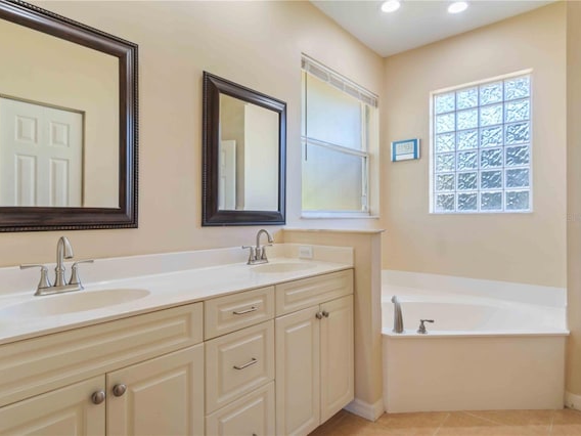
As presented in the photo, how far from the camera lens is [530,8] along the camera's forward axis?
2766 millimetres

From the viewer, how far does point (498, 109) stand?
2.99 m

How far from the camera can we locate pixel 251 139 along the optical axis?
2.17 metres

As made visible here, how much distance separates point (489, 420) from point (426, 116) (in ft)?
8.28

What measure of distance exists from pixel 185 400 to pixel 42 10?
1.56 m

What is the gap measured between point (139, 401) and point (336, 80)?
2.77 m

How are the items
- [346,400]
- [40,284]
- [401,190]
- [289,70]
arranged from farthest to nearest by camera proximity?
[401,190]
[289,70]
[346,400]
[40,284]

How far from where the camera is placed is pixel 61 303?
122 centimetres

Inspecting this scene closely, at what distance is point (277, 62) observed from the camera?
2.36m

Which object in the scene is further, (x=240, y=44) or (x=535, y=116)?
(x=535, y=116)

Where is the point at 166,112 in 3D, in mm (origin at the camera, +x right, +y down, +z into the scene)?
(-629, -534, 1689)

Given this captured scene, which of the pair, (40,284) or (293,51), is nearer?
(40,284)

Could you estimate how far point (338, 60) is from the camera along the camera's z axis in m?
2.96

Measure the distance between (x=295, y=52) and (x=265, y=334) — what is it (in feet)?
6.64

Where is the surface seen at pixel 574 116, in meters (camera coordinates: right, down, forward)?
(1.67, -0.60, 2.09)

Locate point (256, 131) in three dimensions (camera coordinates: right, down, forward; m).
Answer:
(-0.23, -0.56, 2.20)

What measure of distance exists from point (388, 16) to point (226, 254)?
7.77 feet

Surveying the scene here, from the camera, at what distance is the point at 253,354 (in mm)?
1403

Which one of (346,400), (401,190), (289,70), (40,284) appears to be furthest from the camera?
(401,190)

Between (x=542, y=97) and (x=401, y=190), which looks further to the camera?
(x=401, y=190)

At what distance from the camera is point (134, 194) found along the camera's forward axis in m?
1.56

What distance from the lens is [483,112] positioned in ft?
10.0

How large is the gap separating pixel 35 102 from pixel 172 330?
3.35ft
